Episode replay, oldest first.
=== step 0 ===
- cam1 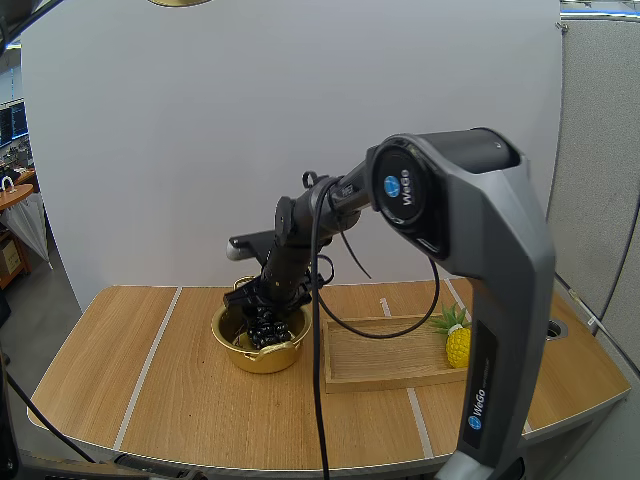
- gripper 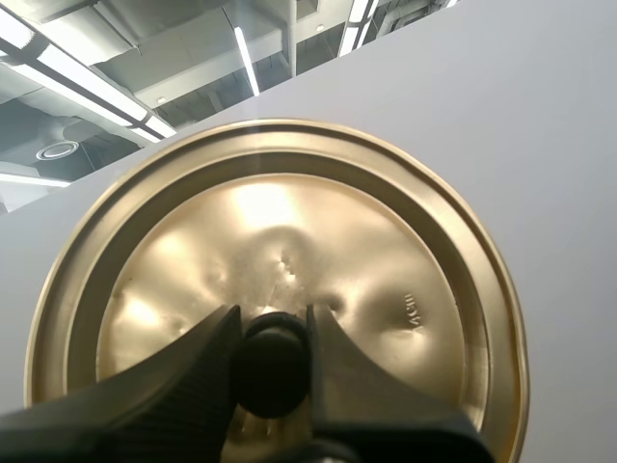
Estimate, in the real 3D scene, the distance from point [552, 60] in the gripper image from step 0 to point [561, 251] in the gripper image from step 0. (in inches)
That's roughly 6.7 inches.
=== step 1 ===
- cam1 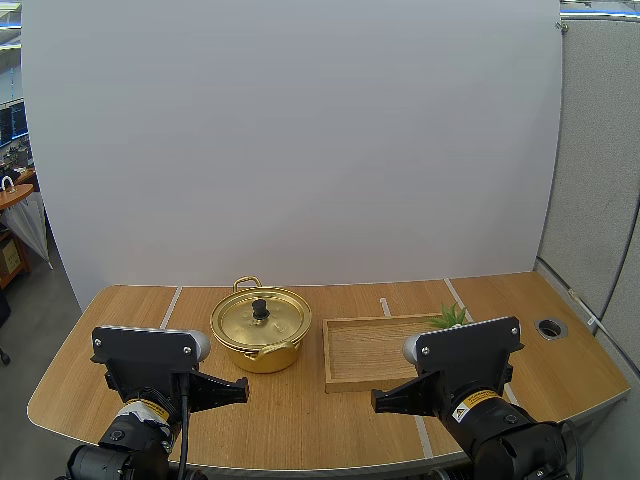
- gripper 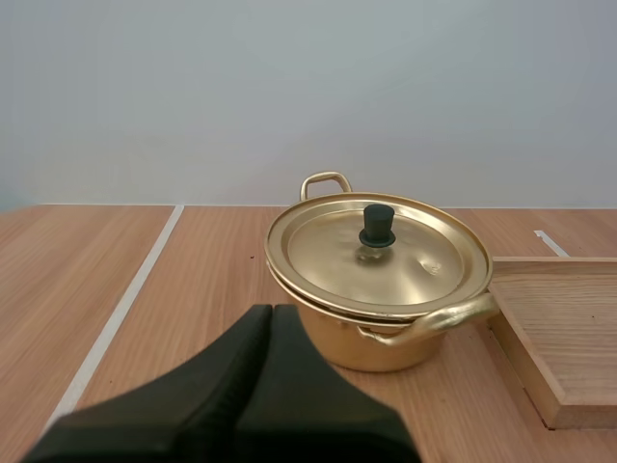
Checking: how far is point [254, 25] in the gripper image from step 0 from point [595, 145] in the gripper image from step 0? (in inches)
Somewhere around 92.2 inches.
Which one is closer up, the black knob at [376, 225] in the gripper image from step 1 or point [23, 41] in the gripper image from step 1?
The black knob at [376, 225] in the gripper image from step 1, it seems.
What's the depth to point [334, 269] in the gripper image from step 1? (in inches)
I'd estimate 10.3 inches.
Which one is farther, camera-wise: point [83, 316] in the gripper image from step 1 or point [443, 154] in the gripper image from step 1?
Point [443, 154] in the gripper image from step 1, by depth.
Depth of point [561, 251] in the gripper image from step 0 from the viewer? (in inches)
Its depth is about 10.6 inches.
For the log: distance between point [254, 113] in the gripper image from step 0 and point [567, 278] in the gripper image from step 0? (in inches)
~10.6 inches
